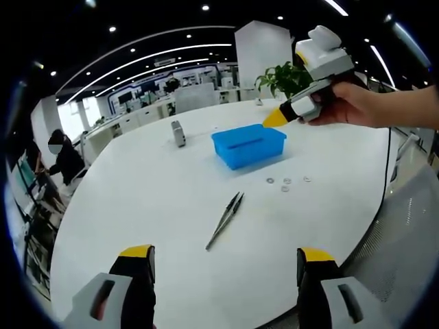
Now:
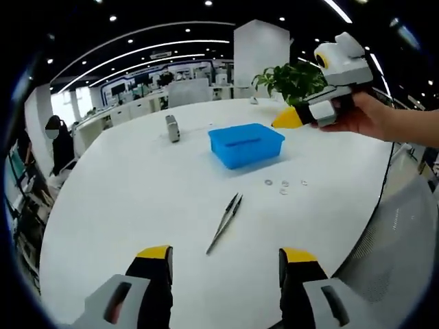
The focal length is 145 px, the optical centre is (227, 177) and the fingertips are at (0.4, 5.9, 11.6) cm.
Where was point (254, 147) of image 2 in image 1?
[256, 147]
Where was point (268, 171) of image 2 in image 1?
[270, 169]
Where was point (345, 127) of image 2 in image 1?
[333, 119]
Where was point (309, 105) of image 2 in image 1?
[291, 102]
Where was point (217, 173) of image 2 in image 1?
[221, 175]
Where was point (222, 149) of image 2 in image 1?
[225, 151]
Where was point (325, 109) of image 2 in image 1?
[306, 104]
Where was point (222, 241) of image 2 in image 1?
[223, 238]
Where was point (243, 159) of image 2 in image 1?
[245, 159]
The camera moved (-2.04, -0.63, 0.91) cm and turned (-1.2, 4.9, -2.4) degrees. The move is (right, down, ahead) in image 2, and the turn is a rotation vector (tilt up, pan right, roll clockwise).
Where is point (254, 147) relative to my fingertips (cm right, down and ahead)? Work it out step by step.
Same point in image 1: (256, 147)
Lens distortion: small
With the camera's turn undone = (256, 147) rotated by (1.2, -4.9, 2.4) degrees = (245, 145)
Parallax in x = 245 - 254 = -9 px, too small to triangulate
Depth ≈ 31.4 cm
Right of the camera ≈ 5.9 cm
Down from the camera ≈ -6.7 cm
Offset = (right, down, depth) - fingertips = (5.9, -6.7, 31.4) - (0.4, 5.9, 11.6) = (5.5, -12.6, 19.8) cm
Between the fingers? no
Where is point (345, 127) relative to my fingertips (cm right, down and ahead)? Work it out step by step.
Same point in image 1: (333, 119)
Lens distortion: too large to triangulate
Depth ≈ 15.8 cm
Right of the camera ≈ 18.2 cm
Down from the camera ≈ -7.8 cm
Offset = (right, down, depth) - fingertips = (18.2, -7.8, 15.8) - (0.4, 5.9, 11.6) = (17.8, -13.7, 4.2) cm
Between the fingers? no
